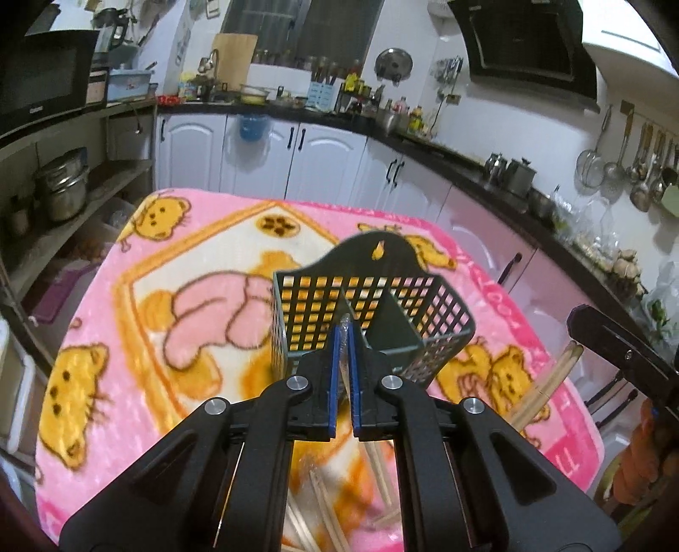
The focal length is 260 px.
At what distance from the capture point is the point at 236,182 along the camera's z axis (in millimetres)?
1396

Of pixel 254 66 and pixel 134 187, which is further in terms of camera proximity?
pixel 254 66

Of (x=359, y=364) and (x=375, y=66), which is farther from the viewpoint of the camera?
(x=375, y=66)

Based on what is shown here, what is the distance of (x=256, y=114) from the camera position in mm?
1174

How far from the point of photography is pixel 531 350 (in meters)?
0.36

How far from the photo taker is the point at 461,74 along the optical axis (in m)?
1.30

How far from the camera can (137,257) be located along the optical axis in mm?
327

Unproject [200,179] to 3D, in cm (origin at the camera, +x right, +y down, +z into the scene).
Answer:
(-81.5, -53.1, 131.5)

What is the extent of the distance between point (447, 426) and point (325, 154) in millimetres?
1537

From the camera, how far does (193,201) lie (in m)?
0.50

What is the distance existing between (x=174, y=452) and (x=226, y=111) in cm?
150.6

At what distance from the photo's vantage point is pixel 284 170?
1421mm

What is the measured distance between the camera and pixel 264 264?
1.309ft

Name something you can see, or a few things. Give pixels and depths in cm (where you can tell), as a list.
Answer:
- utensil basket [382,297]: 25.5 cm
- thin clear-wrapped stick [346,319]
- pink bear blanket [191,238]: 40.4 cm

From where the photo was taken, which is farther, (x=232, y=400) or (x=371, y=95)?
(x=371, y=95)

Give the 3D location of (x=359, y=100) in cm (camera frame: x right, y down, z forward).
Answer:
(14.9, -123.2, 161.3)

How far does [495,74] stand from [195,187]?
1.85 meters

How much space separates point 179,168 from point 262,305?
53.95 inches
